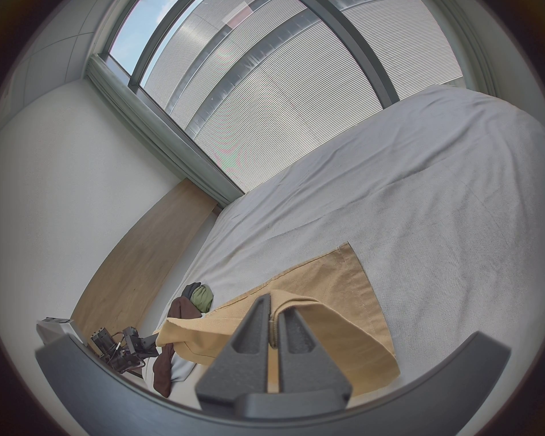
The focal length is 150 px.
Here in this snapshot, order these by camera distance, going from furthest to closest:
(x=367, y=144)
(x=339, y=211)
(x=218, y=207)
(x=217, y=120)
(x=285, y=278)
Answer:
1. (x=218, y=207)
2. (x=217, y=120)
3. (x=367, y=144)
4. (x=339, y=211)
5. (x=285, y=278)

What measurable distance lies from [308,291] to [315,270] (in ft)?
0.146

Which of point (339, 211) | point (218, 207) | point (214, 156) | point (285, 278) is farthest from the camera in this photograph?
point (218, 207)

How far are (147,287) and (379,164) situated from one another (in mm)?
1282

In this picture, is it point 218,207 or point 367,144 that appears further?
point 218,207

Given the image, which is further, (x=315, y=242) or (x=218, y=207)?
(x=218, y=207)

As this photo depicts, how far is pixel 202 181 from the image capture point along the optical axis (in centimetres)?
122.4

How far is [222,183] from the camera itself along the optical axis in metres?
1.238

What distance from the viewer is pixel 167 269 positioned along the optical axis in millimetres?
837

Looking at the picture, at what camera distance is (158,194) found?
1.038 meters

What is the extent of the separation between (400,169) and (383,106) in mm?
810

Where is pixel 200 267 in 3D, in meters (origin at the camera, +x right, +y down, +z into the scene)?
(-0.414, 0.281, 0.776)

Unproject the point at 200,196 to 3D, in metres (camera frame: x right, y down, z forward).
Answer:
(-0.662, -0.192, 1.270)

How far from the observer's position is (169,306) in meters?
0.657

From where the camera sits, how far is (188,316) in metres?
0.430

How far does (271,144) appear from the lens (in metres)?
1.062

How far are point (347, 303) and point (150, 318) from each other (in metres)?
1.066

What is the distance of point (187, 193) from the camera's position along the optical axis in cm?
119.5

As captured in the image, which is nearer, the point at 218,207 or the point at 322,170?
the point at 322,170

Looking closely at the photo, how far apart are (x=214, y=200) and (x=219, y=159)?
0.386 m

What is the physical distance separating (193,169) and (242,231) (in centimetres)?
82.1

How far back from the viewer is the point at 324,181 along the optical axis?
536 millimetres

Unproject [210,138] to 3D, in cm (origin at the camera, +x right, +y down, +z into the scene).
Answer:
(-52.2, -66.6, 109.8)
